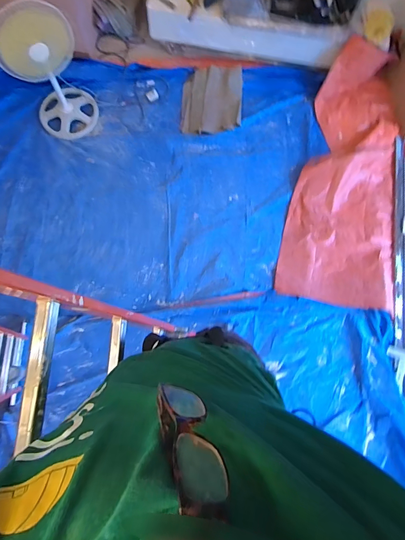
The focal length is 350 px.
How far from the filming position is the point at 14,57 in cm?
189.5

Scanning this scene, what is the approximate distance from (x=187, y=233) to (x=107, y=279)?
0.640 meters

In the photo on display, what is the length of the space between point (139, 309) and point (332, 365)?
131.5 centimetres

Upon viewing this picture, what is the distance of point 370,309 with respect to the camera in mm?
2372

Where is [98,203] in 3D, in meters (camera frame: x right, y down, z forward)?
(-0.746, -0.472, 2.518)

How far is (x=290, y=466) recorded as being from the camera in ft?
0.852

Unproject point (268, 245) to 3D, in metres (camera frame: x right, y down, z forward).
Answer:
(0.468, -0.171, 2.494)

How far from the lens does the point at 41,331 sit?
57.5cm

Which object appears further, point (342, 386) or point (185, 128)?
point (185, 128)

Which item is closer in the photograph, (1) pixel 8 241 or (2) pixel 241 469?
(2) pixel 241 469

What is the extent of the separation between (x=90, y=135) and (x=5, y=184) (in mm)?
700

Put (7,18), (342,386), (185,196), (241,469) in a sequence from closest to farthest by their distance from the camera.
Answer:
1. (241,469)
2. (7,18)
3. (342,386)
4. (185,196)

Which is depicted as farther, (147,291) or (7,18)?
(147,291)

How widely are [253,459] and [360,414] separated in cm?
231.0

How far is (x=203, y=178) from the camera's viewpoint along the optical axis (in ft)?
8.542

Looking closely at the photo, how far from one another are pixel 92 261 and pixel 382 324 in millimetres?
2001

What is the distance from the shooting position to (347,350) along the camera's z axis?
2.331 meters

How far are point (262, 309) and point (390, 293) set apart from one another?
35.02 inches

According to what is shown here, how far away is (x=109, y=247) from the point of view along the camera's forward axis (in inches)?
97.12

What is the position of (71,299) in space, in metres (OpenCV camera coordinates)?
(-0.227, 0.051, 0.609)

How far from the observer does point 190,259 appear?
2.460 metres

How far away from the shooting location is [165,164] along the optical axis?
8.617ft

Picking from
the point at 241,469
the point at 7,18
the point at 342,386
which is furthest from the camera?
the point at 342,386
